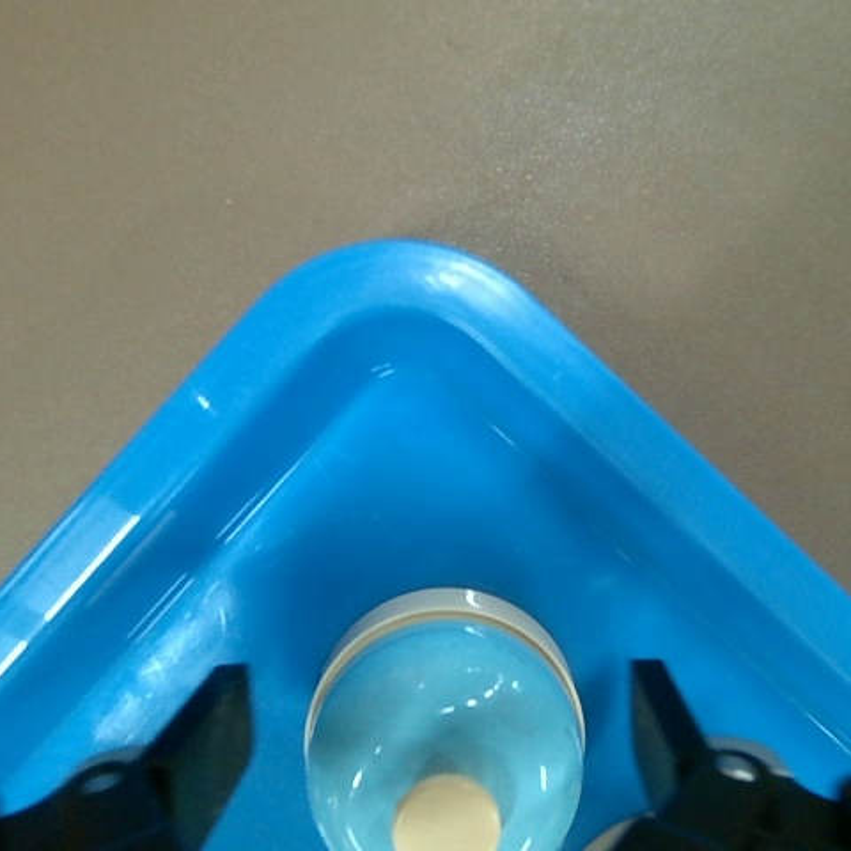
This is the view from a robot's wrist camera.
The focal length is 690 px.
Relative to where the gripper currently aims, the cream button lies 4 mm to the right and 6 mm down.
